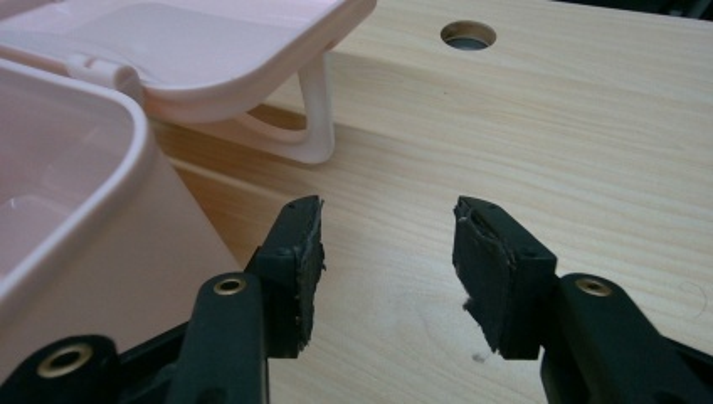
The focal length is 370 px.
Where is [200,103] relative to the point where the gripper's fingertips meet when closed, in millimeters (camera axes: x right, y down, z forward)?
(-66, -43, 22)

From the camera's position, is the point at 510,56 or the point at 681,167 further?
the point at 510,56

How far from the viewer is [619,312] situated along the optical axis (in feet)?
0.199

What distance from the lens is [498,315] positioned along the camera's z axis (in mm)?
76

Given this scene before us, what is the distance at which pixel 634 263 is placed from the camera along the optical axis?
0.643ft

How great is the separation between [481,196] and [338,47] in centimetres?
19.6

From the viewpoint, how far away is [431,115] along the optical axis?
0.894ft

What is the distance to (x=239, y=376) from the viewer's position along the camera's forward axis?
0.050 meters

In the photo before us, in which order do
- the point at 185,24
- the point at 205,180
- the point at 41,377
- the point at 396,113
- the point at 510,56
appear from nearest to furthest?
the point at 41,377 < the point at 185,24 < the point at 205,180 < the point at 396,113 < the point at 510,56

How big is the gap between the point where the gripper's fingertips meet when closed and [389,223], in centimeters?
10.9

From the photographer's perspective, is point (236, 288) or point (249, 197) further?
point (249, 197)

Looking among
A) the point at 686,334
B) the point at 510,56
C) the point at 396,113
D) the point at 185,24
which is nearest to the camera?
the point at 686,334

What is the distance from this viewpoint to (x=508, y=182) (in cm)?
23.2

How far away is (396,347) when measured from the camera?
0.178 m

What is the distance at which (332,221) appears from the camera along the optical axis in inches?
8.81

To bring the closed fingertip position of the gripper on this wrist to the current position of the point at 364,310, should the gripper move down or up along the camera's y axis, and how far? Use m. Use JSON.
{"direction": "down", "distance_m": 0.050}

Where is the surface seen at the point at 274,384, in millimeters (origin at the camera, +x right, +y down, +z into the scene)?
(-38, 86, 172)

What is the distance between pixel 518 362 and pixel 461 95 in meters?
0.195

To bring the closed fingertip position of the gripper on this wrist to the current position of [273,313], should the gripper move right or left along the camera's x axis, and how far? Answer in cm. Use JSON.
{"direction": "left", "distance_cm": 2.6}

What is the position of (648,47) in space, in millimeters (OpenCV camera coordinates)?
(243, -128, 302)

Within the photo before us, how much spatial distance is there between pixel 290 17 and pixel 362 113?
0.089 m

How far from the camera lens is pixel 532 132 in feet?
0.840

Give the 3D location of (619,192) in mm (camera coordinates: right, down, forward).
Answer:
(162, -5, 222)

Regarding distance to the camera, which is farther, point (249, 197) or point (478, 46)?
point (478, 46)

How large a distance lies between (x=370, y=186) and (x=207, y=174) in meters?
0.114

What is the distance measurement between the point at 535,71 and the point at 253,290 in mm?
306

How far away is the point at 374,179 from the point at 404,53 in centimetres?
14.4
